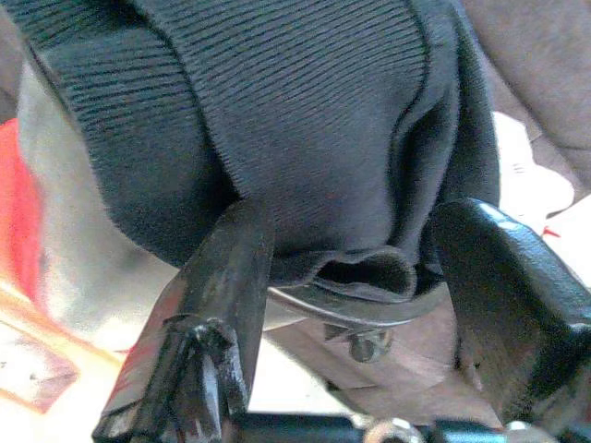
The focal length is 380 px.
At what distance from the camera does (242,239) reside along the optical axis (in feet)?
0.25

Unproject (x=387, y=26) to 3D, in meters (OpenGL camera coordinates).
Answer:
(0.025, 0.052, -0.100)

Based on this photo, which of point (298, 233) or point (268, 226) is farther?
point (298, 233)

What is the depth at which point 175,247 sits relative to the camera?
0.10 m

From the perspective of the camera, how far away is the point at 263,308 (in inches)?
3.09

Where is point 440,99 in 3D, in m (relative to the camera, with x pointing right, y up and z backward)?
(0.049, 0.039, -0.123)

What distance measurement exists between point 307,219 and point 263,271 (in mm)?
51

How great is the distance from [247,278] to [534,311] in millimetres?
49

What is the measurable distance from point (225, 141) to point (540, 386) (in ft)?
0.26

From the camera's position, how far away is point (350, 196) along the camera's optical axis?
130mm

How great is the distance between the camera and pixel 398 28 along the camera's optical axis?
0.331 feet

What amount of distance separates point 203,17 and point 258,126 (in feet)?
0.09

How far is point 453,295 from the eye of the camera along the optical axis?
0.309 ft

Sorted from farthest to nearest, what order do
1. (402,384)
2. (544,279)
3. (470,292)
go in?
(402,384) → (470,292) → (544,279)

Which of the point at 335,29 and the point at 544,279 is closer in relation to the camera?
the point at 544,279

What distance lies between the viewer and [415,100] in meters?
0.12

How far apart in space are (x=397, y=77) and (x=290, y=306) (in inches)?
3.51

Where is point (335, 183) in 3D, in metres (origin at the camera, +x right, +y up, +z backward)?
(0.013, 0.011, -0.121)

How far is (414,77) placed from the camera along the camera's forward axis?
0.11m

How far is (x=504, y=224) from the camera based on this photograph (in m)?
0.08

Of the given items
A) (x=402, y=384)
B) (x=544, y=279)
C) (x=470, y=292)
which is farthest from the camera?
(x=402, y=384)

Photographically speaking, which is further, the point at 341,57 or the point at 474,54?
the point at 474,54

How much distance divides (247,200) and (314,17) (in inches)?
1.89
